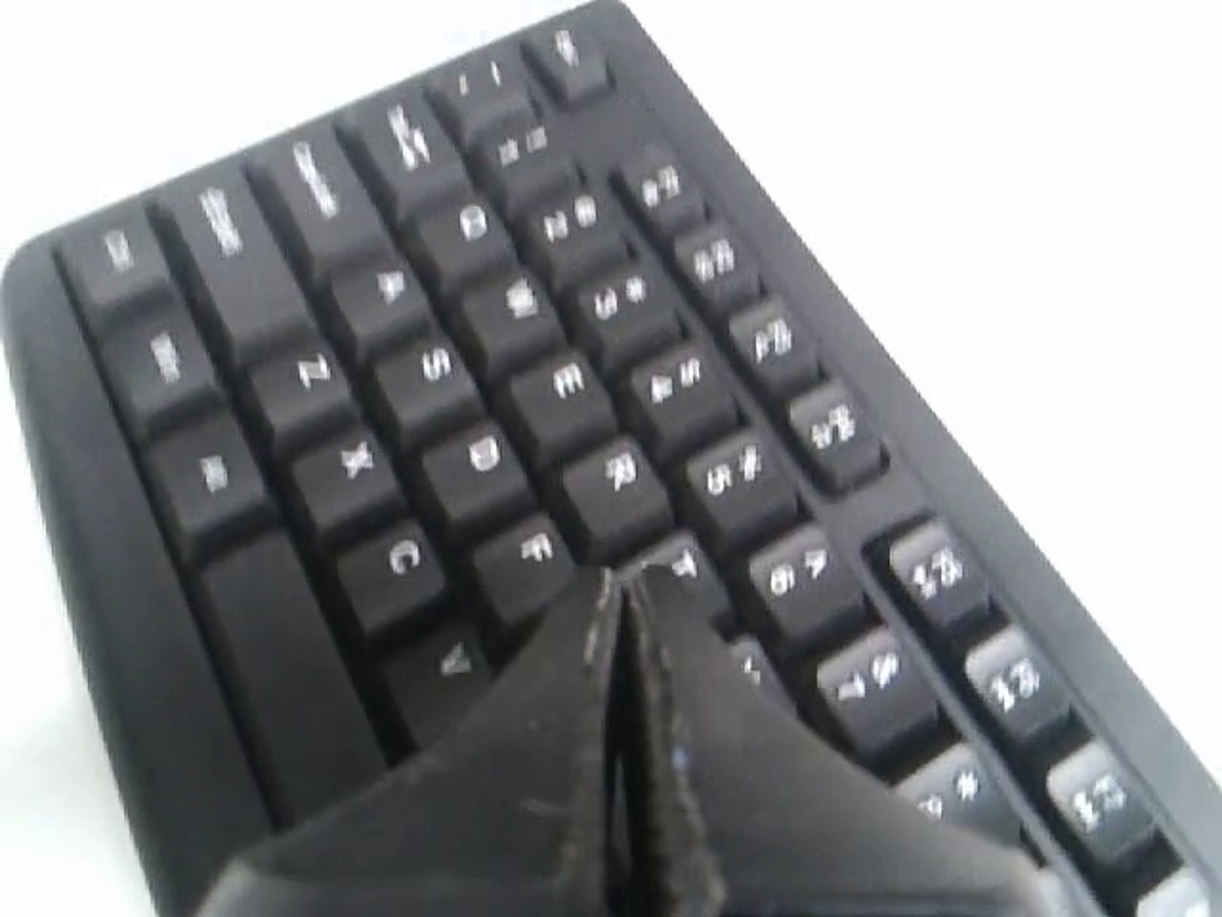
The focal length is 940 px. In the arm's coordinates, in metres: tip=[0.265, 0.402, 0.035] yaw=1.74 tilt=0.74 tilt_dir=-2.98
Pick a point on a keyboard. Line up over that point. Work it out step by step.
Keyboard: at (482, 335)
Spot straight below the gripper: (615, 703)
Gap right in the picture ≈ -0.024 m
Gap up in the picture ≈ 0.062 m
Picture right, in the arm's axes = (cos(yaw), sin(yaw)) = (cos(1.74), sin(1.74)) = (-0.168, 0.986)
Picture up, in the arm's axes = (-sin(yaw), cos(yaw)) = (-0.986, -0.168)
Move = gap right × picture right + gap up × picture up = -0.024 × (-0.168, 0.986) + 0.062 × (-0.986, -0.168) = (-0.057, -0.034) m
Target = tip + move = (0.265, 0.402) + (-0.057, -0.034) = (0.208, 0.368) m
Distance to move = √((-0.057)² + (-0.034)²) = 0.066 m
Already lined up (within 0.02 m)? 0.066 ≥ 0.02, so no
